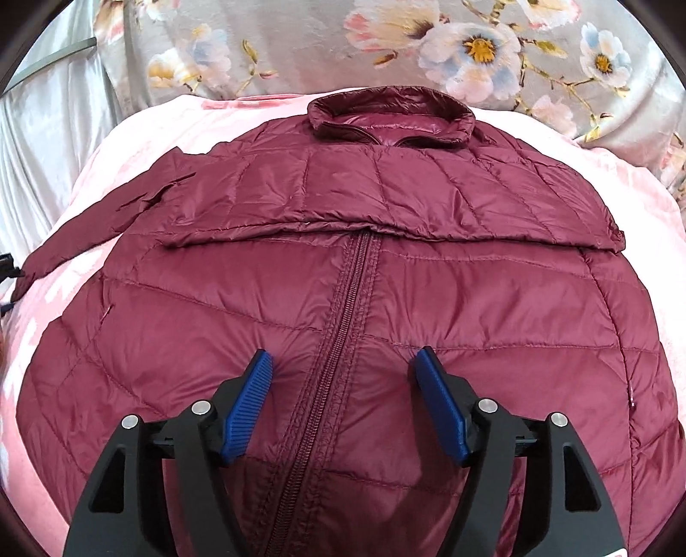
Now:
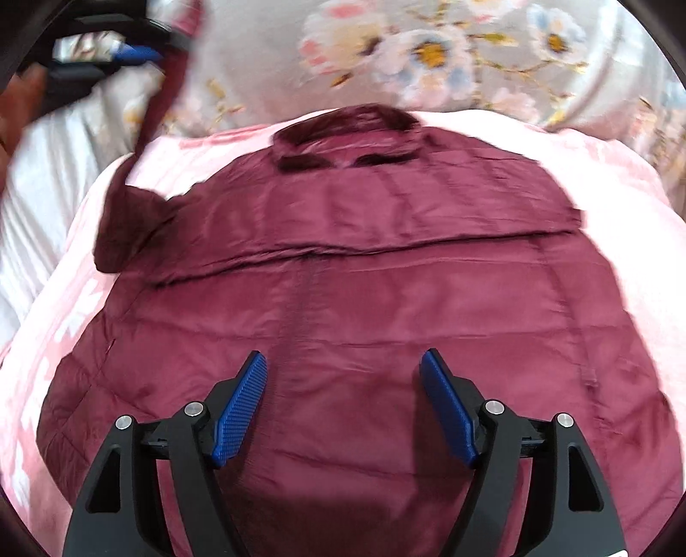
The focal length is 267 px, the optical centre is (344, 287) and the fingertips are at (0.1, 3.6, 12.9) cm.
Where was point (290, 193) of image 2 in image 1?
[333, 162]
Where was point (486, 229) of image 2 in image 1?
[544, 233]
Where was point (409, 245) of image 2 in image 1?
[471, 237]
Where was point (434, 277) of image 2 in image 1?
[500, 276]
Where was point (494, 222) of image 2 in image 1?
[549, 228]
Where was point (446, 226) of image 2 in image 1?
[505, 223]
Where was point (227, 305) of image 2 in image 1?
[259, 279]
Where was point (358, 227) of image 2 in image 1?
[413, 210]
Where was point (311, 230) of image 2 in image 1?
[361, 205]
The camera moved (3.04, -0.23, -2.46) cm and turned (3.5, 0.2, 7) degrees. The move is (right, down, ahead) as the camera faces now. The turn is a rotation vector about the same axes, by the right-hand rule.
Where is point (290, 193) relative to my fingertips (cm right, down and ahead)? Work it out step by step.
In image 1: (333, 162)
Lens distortion: small
Without the rotation = (333, 162) rotated by (-3.5, -0.2, -7) degrees = (319, 184)
Disparity in x = 319 − 290 = 29 px
Pixels from centre = 319 − 344 = -25 px
Depth = (focal length × move right − pixels from centre × move ahead) / disparity = (267 × 3.04 − (-25) × (-2.46)) / 29 = (811.68 − 61.5) / 29 = 750.18 / 29 = 25.9 cm
Right of the camera ≈ -5.6 cm
Down from the camera ≈ -9.7 cm
From the fingertips = (right, down, depth) − fingertips = (-5.6, -9.7, 25.9) − (0.1, 3.6, 12.9) = (-5.7, -13.3, 13.0) cm
If I closed now, would that point be between the fingertips? no
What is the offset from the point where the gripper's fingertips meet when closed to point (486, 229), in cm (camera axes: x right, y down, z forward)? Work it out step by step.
In image 1: (544, 233)
Lens distortion: too large to triangulate
Depth by eye ≈ 17.2 cm
Right of the camera ≈ 10.4 cm
Down from the camera ≈ -4.3 cm
From the fingertips = (right, down, depth) − fingertips = (10.4, -4.3, 17.2) − (0.1, 3.6, 12.9) = (10.3, -7.9, 4.3) cm
If I closed now, would that point be between the fingertips? no
